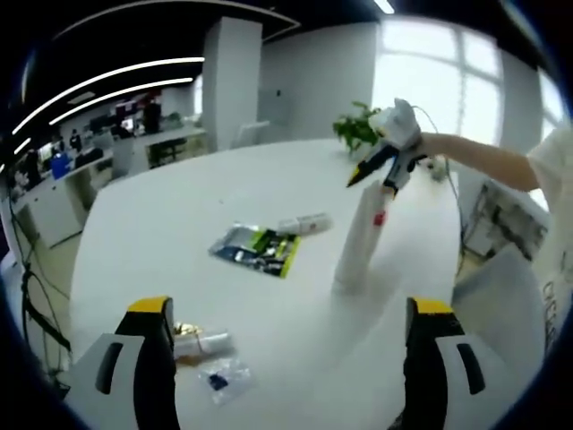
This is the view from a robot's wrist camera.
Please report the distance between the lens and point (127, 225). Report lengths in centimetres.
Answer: It's 38.7 cm away.
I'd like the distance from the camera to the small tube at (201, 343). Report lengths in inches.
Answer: It's 6.8 in away.
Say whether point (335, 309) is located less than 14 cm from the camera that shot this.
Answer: no
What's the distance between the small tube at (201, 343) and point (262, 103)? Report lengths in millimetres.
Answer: I get 3924 mm.
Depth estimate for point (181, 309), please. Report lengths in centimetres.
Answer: It's roughly 23.3 cm from the lens.
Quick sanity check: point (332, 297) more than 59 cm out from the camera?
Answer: no
